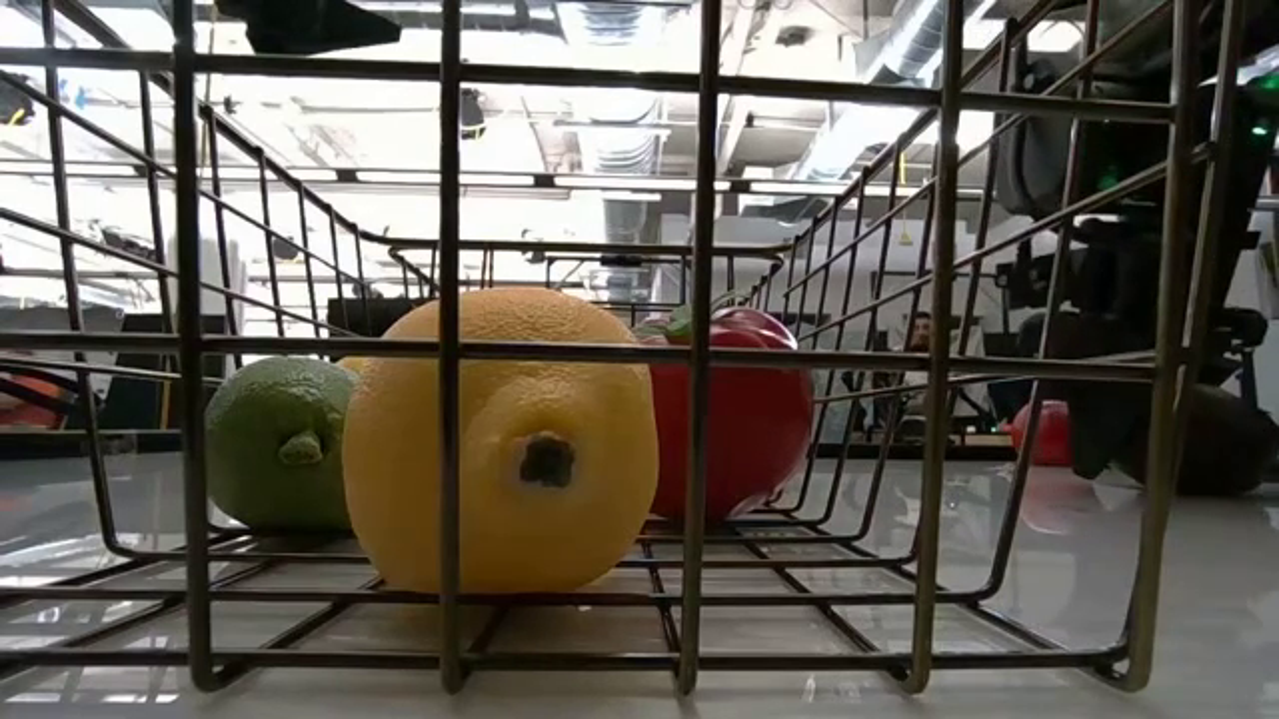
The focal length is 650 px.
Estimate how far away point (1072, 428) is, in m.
0.38
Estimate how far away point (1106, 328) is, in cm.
31.7
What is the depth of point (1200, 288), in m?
0.34
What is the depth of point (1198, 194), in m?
0.33
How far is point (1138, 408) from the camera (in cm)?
34.0
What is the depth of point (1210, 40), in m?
0.31
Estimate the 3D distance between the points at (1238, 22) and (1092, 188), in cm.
9.4
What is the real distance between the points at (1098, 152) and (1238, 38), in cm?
8.9
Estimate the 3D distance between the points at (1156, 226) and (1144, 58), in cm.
8.6
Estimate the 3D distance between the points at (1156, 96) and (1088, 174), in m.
0.05
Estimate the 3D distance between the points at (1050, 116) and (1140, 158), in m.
0.05
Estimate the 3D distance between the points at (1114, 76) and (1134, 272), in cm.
10.4
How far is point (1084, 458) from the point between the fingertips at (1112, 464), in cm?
4.1
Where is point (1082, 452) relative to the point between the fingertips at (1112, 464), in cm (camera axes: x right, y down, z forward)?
-3.4, -1.1, -2.3
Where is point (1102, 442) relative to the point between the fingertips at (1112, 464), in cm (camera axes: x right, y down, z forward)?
-3.2, -1.8, -3.6
